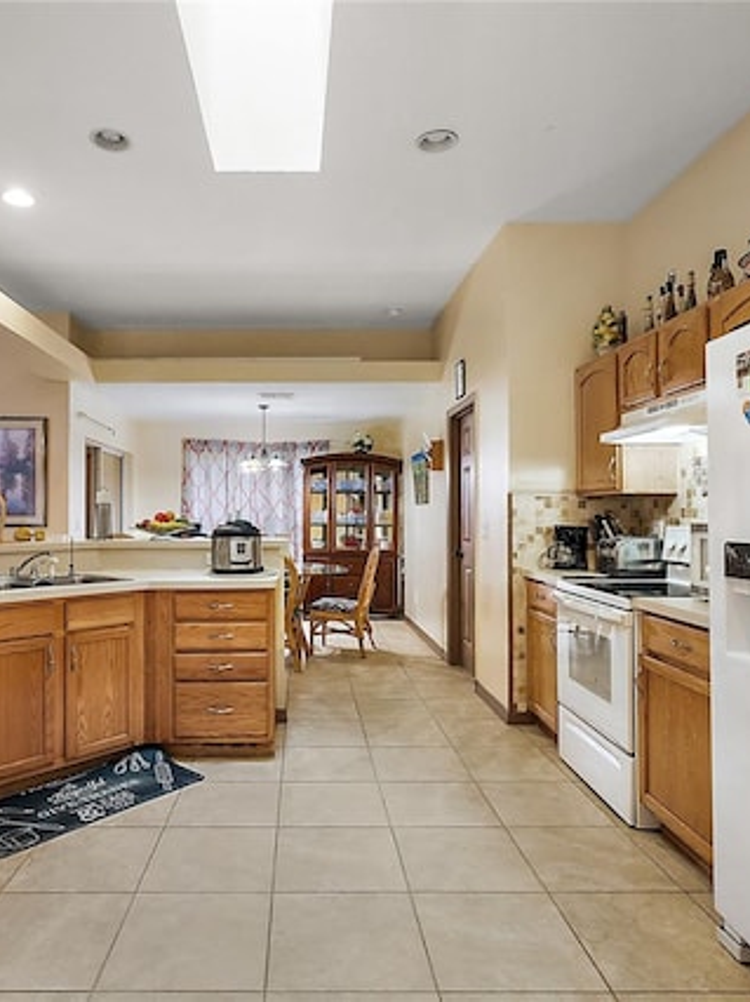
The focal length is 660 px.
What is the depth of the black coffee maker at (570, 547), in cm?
358.6
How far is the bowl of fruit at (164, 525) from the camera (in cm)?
409.8
